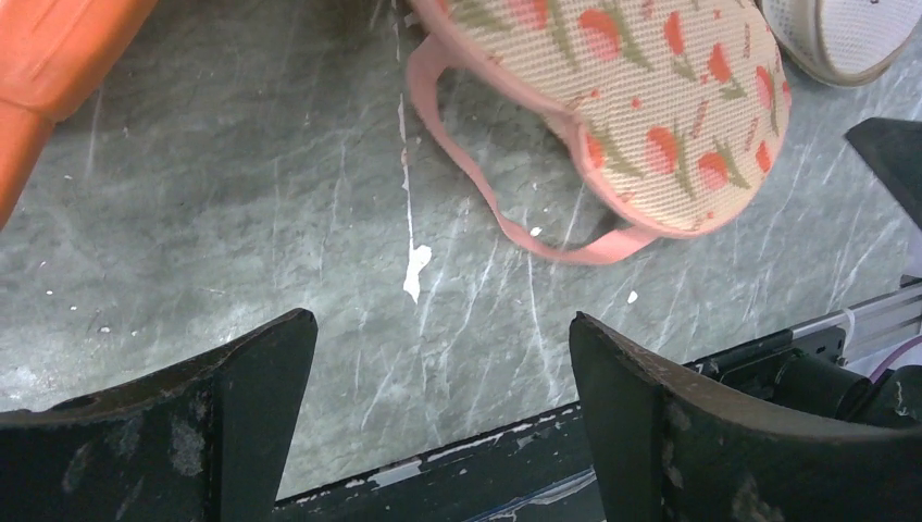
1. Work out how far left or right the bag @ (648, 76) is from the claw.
10.2 centimetres to the right.
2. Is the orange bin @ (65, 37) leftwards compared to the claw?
Yes.
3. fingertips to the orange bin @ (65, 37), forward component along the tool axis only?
2.3 centimetres.
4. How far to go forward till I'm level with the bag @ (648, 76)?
14.7 centimetres.
